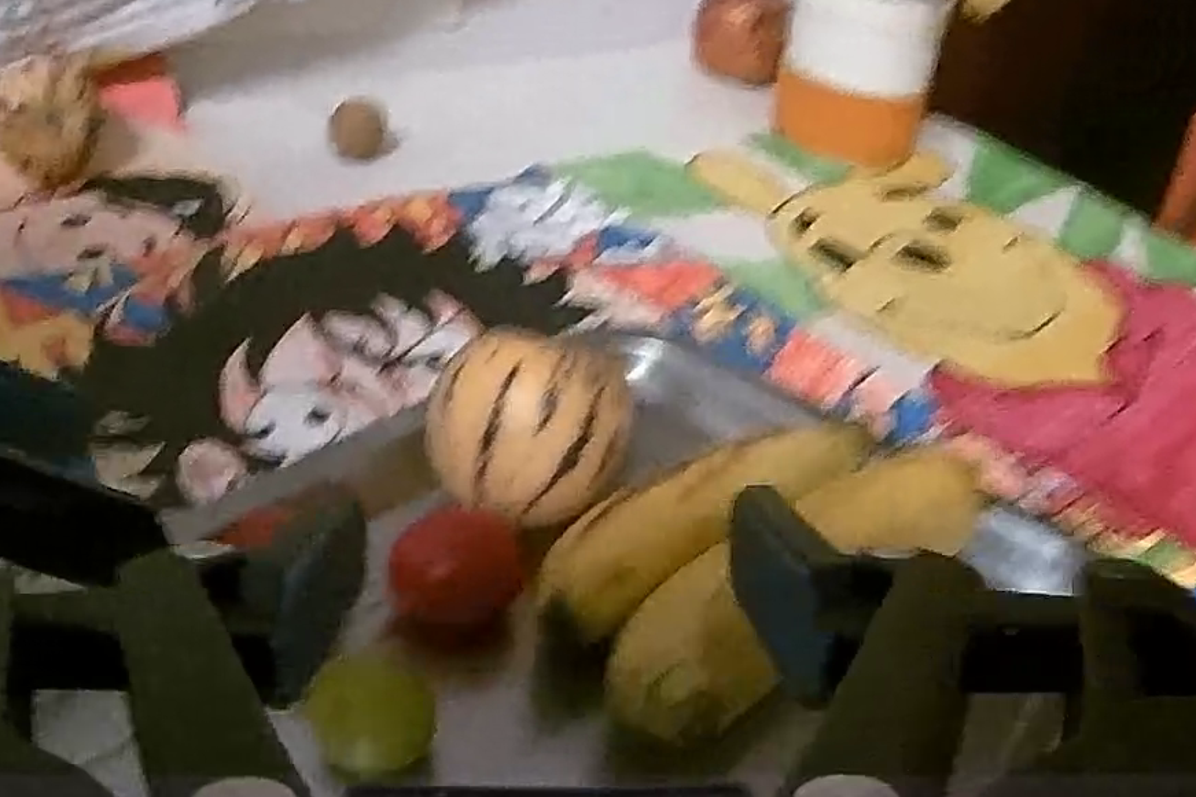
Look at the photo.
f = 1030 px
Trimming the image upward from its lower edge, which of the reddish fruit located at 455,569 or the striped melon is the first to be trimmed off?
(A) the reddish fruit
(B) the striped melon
(A) the reddish fruit
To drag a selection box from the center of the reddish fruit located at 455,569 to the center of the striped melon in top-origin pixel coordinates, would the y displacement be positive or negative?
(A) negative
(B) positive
(A) negative
